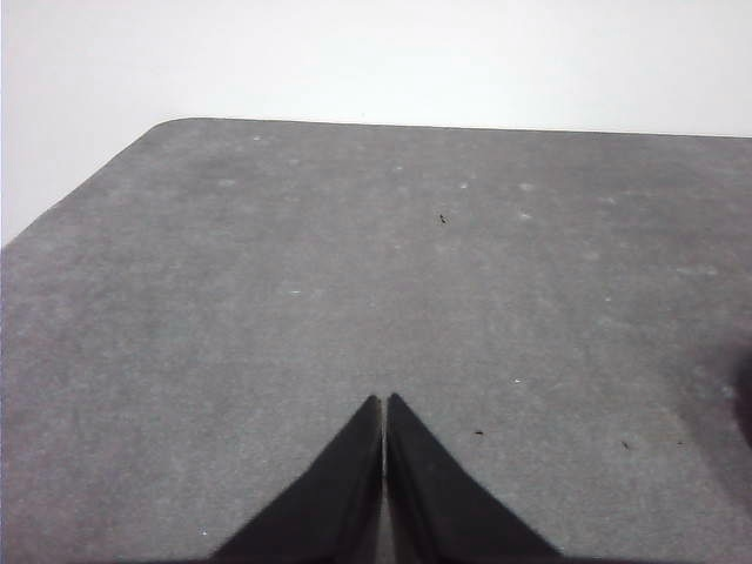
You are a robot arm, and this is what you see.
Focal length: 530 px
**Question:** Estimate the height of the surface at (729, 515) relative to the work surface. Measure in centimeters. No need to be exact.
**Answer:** It's 0 cm up.

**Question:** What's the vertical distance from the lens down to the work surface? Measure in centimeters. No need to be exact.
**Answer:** It's 21 cm up.

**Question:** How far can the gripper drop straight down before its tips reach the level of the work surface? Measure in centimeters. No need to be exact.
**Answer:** I'd estimate 12 cm.

